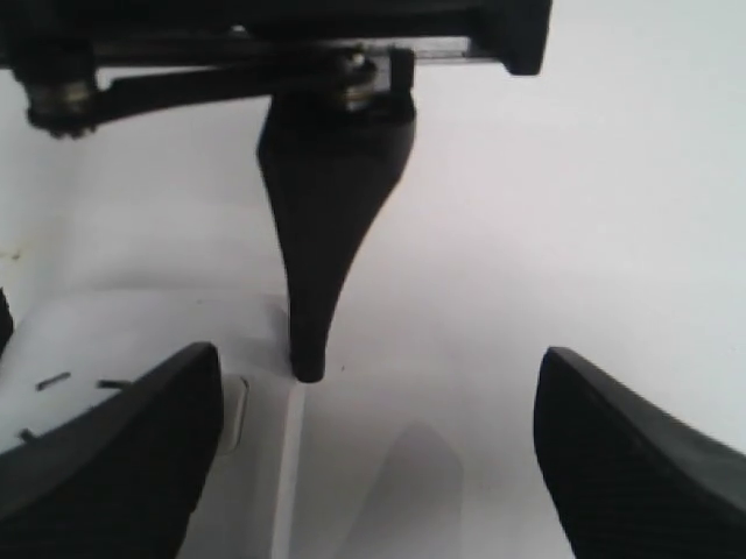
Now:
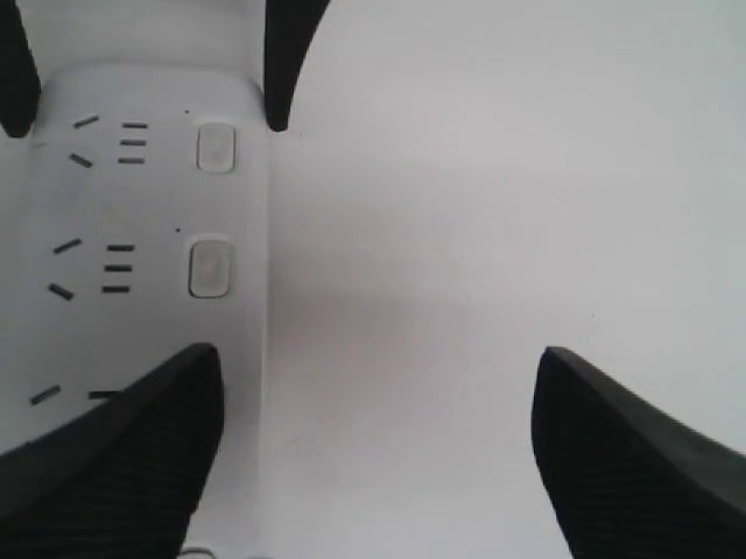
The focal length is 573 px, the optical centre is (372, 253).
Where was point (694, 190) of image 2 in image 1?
out of view
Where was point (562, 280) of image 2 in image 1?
out of view
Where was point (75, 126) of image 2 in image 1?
[38, 389]
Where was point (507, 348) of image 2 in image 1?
out of view
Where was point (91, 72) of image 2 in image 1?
[78, 308]
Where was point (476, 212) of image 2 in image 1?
hidden
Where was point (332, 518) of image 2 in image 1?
out of view
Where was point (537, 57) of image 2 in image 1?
[693, 253]
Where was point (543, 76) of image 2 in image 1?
[705, 280]
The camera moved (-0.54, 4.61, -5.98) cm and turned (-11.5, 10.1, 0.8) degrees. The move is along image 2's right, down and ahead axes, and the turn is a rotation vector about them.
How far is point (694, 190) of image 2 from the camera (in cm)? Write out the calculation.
In image 1: out of view, so can't triangulate
Estimated depth ≈ 23.5 cm
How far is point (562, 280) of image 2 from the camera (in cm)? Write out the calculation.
In image 1: out of view, so can't triangulate
Estimated depth ≈ 21.3 cm
